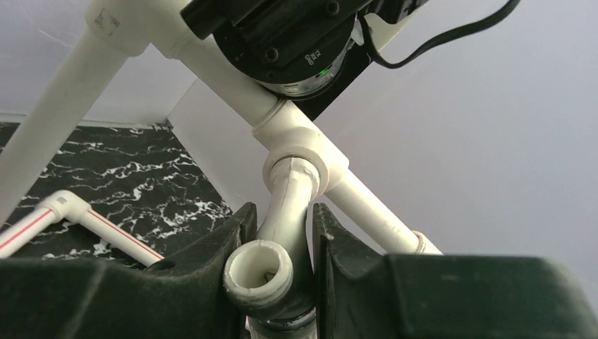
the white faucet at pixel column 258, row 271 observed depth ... 93 millimetres
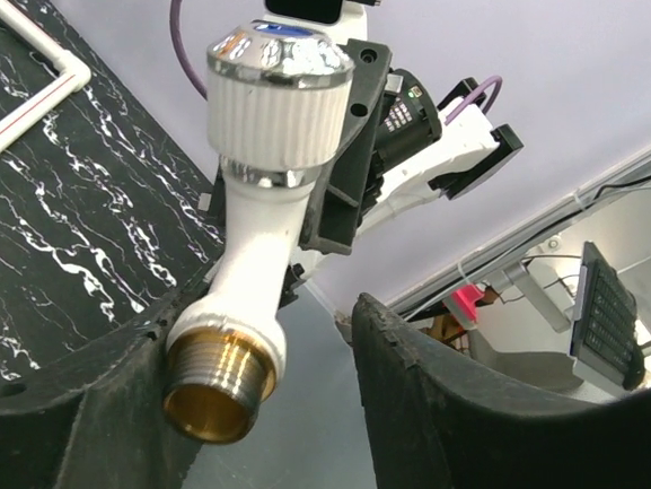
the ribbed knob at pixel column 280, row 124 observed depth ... 118 millimetres
